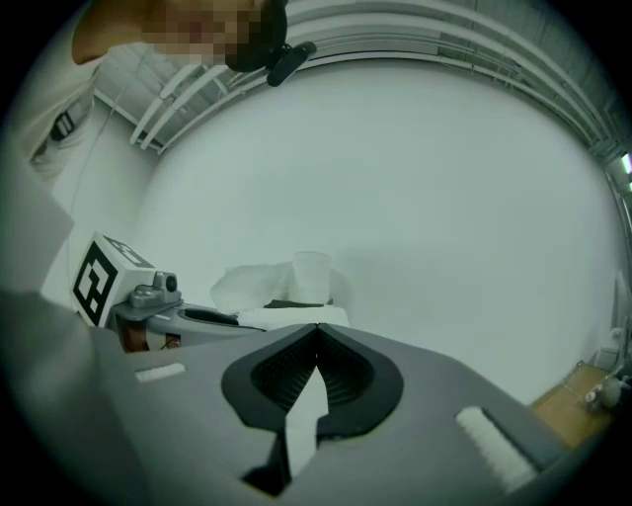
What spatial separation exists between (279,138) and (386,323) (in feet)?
2.476

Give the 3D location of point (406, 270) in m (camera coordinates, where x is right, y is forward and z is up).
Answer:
(0.209, 0.320, -0.046)

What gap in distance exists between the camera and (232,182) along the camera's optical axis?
21.72 inches

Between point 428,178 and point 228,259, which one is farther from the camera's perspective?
point 228,259

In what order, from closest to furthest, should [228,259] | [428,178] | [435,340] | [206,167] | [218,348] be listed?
[218,348] < [435,340] < [428,178] < [228,259] < [206,167]

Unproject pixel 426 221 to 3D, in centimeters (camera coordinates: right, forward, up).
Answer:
(27.6, 32.7, 7.4)

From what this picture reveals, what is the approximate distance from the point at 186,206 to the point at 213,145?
1.431 feet

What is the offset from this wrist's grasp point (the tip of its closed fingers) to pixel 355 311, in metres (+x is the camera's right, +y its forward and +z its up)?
(0.096, 0.227, -0.091)

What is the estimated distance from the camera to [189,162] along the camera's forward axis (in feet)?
2.611

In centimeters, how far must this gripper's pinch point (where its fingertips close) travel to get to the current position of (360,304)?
26.2

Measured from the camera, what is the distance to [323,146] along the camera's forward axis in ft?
1.517

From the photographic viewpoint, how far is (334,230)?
0.388 metres

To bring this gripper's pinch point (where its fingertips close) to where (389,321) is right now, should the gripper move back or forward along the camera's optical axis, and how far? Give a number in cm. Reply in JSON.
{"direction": "forward", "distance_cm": 20.1}

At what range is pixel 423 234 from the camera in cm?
32.4

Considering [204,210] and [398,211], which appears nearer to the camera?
[398,211]

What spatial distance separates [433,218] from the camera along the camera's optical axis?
323 mm

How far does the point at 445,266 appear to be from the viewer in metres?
0.294

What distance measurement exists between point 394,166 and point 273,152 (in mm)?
456

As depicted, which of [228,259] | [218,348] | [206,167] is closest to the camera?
[218,348]

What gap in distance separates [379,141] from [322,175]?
0.231 meters

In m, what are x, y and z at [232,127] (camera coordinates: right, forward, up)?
(-0.540, 0.711, 0.781)

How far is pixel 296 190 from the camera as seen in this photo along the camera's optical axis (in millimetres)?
448

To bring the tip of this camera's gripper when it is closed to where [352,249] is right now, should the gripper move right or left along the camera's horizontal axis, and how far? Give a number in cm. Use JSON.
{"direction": "right", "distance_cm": 9.3}

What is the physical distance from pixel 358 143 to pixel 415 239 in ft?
1.181

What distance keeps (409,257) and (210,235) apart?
26.68 inches

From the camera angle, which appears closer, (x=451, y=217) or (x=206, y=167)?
(x=451, y=217)

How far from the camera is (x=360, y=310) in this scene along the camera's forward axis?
33.0 centimetres
